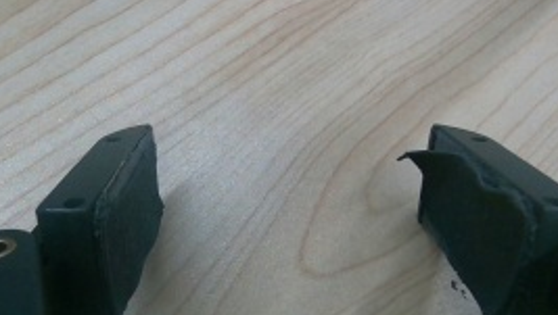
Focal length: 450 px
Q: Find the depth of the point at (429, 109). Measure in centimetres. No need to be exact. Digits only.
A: 13
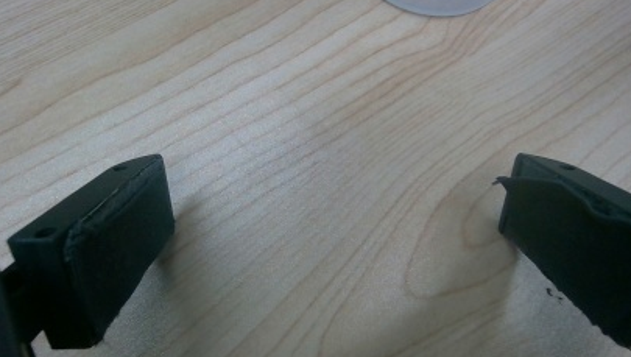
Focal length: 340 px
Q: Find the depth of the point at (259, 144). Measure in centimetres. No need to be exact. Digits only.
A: 11
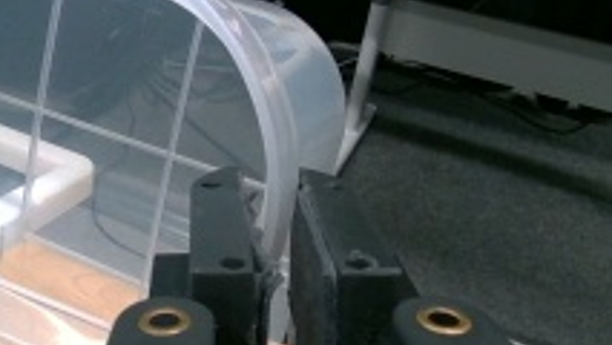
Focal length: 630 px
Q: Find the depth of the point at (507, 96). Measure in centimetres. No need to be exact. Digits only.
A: 190
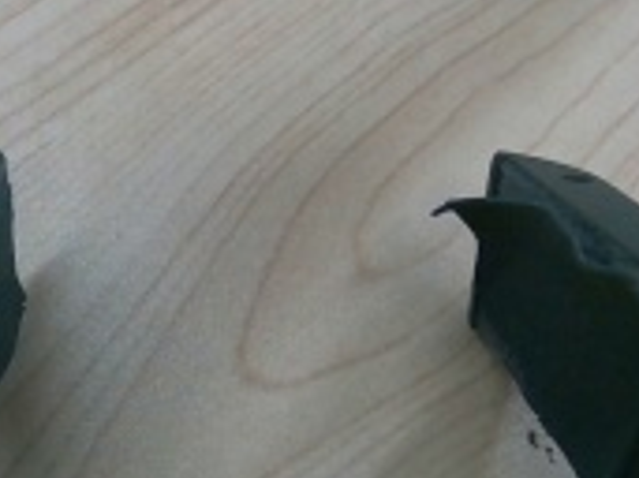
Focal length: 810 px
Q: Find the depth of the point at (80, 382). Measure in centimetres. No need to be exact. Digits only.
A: 10
